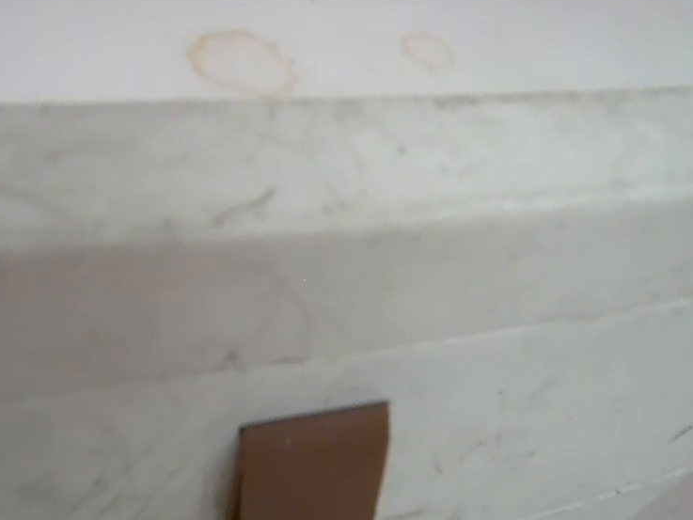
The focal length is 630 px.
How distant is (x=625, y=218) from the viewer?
0.08 m

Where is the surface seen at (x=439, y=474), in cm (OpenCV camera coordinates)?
(1.6, 3.6, 11.5)

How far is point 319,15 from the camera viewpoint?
99 millimetres

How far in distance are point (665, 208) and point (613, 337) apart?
0.083 ft

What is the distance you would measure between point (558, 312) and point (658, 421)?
5.6 cm

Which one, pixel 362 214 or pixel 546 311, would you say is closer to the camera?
pixel 362 214

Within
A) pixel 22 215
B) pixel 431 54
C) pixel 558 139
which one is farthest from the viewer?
pixel 431 54

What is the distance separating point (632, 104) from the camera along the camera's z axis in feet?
0.28

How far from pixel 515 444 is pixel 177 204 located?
0.08 metres

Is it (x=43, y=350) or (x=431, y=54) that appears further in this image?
(x=431, y=54)

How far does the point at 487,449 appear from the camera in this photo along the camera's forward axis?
11.4cm

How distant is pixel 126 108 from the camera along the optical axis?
0.06m

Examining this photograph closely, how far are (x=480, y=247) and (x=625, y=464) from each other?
9.9cm

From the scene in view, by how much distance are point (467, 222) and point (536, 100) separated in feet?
0.06

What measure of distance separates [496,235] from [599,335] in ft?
0.12

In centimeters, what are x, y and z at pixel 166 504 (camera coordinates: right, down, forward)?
(-2.6, 3.3, 8.9)

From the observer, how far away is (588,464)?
13.8cm

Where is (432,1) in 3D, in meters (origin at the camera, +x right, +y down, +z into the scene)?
(0.014, -0.042, 0.111)

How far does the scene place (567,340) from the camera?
0.10 m

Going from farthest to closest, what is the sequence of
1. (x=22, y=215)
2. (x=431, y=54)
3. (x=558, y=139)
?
(x=431, y=54), (x=558, y=139), (x=22, y=215)

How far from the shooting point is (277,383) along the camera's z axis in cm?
7.7

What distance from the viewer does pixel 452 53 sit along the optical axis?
0.10 m

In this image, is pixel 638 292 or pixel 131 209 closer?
pixel 131 209
